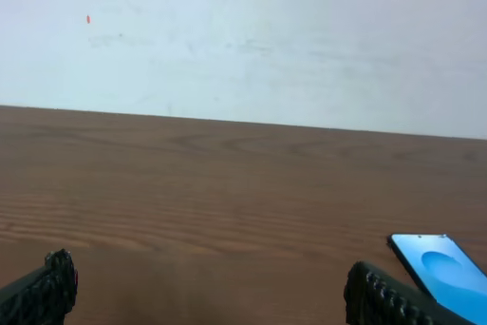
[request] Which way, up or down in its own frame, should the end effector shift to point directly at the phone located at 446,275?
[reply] It's down in the gripper's frame.
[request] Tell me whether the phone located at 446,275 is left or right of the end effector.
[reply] I'd say right.
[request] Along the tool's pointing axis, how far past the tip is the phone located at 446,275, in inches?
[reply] About 6.5 in along the axis.
